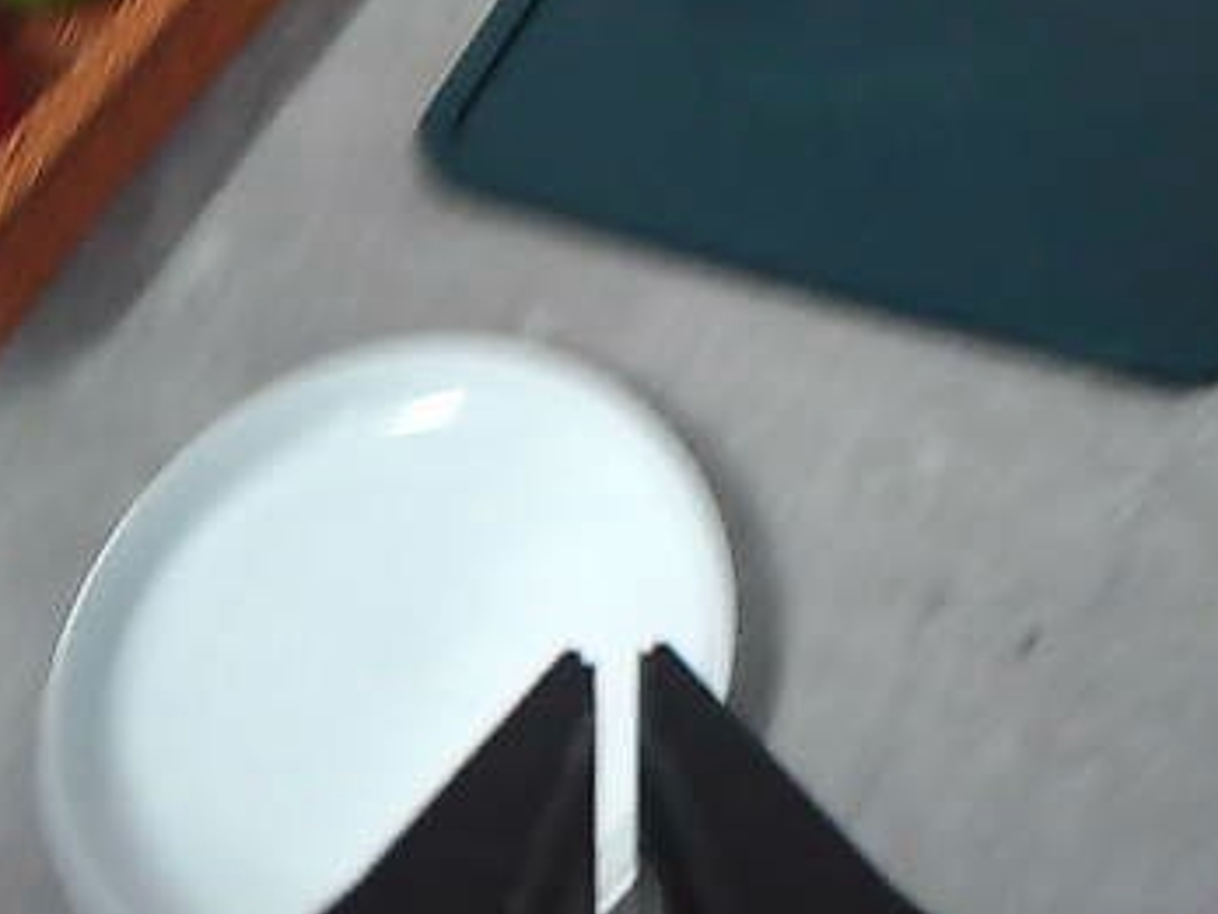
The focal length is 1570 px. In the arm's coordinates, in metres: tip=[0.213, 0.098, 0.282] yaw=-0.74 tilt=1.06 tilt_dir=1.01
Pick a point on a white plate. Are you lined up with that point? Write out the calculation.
White plate: pixel (386, 660)
Going straight down, the gripper lands: below the picture
Error right in the picture ≈ -0.138 m
Error up in the picture ≈ 0.136 m
Picture right, in the arm's axes = (cos(yaw), sin(yaw)) = (cos(-0.74), sin(-0.74)) = (0.738, -0.674)
Picture up, in the arm's axes = (-sin(yaw), cos(yaw)) = (0.674, 0.738)
Move = error right × picture right + error up × picture up = -0.138 × (0.738, -0.674) + 0.136 × (0.674, 0.738) = (-0.010, 0.193) m
New position = tip + move = (0.213, 0.098) + (-0.010, 0.193) = (0.203, 0.291) m
Distance to move = √((-0.010)² + 0.193²) = 0.193 m
Lined up (within 0.02 m)? 0.193 ≥ 0.02, so no
